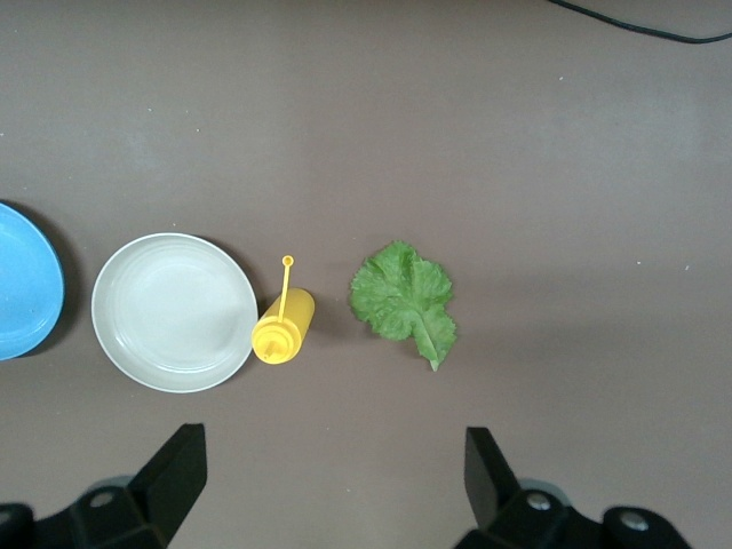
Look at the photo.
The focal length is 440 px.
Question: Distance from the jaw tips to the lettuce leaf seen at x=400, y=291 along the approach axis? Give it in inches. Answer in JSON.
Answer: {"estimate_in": 15.1}

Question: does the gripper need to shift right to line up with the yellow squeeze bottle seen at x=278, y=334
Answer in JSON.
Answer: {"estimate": false}

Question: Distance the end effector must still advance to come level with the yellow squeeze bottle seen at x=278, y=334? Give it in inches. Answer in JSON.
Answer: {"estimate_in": 9.5}

